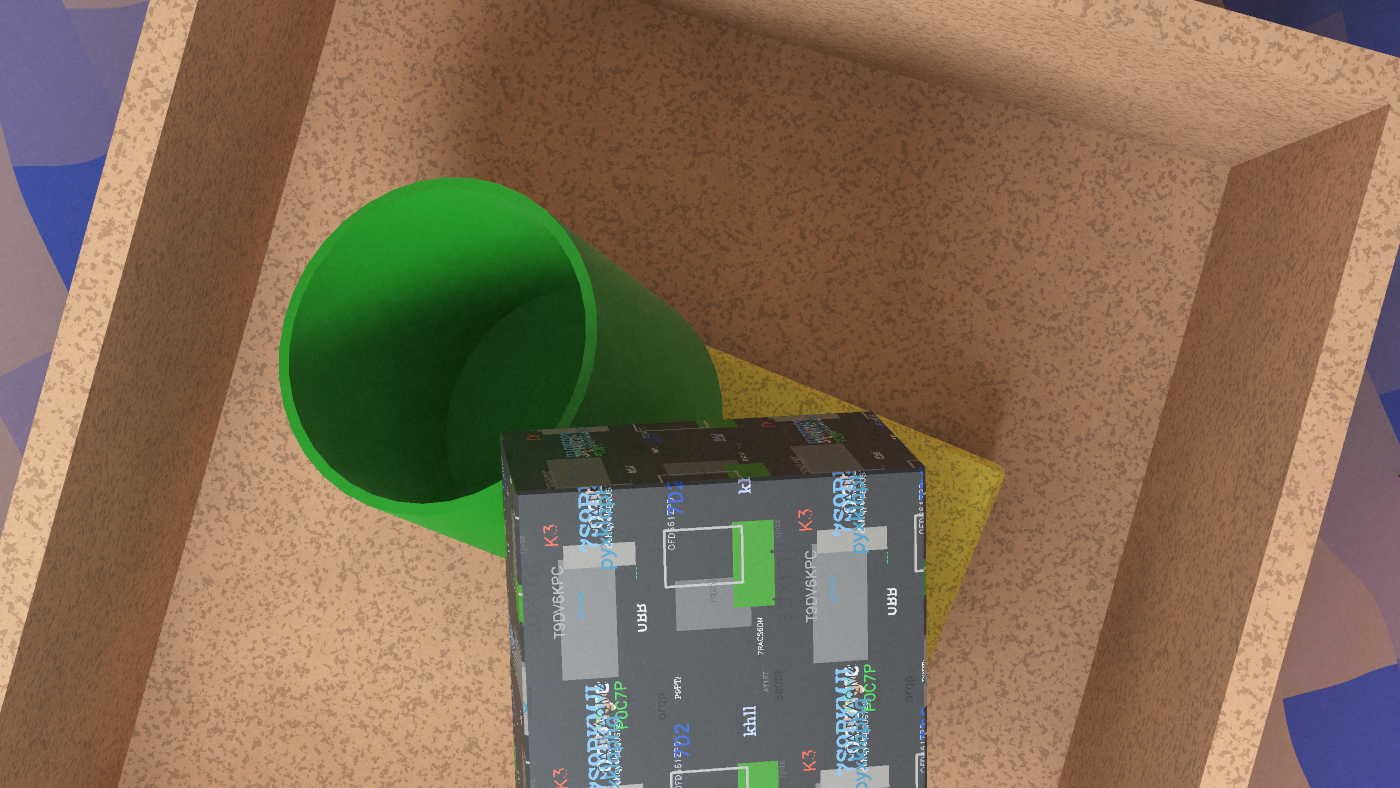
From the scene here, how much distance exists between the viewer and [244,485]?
0.727 metres

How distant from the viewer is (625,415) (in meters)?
0.614

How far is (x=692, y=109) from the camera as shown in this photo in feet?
2.383

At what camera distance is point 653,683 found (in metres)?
0.539

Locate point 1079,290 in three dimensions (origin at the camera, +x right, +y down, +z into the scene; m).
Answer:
(0.117, -0.032, 0.727)

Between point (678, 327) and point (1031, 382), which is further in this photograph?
point (1031, 382)

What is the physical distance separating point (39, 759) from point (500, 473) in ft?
0.520

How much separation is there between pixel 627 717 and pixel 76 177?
0.964 ft

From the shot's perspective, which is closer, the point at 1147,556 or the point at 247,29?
the point at 247,29

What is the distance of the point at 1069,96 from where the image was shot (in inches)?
26.73

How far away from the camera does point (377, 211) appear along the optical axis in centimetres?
61.9

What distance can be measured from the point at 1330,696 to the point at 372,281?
12.66 inches

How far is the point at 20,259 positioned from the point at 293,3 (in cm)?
13.3

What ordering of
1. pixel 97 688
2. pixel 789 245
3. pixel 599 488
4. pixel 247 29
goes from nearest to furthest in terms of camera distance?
pixel 599 488 < pixel 247 29 < pixel 97 688 < pixel 789 245

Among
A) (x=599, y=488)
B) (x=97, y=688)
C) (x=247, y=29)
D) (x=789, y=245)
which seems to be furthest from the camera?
(x=789, y=245)

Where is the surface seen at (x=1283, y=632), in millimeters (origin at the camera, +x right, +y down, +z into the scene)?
(138, 56, 561)

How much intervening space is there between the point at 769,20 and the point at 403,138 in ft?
0.395

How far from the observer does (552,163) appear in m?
0.726

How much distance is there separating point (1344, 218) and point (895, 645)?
6.00 inches

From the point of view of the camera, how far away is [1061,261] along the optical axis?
72.7 centimetres

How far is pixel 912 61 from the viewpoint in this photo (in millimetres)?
694

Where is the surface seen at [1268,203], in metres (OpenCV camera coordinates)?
(0.159, -0.053, 0.661)

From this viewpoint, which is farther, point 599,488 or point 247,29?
point 247,29
